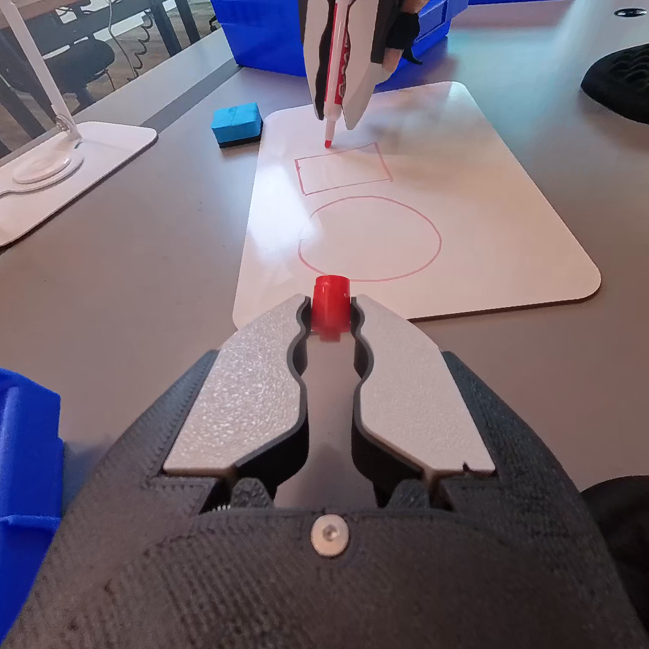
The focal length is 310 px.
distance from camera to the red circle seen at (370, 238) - 23.6 centimeters
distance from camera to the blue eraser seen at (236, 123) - 33.4 centimeters
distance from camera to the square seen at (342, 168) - 29.4 centimeters
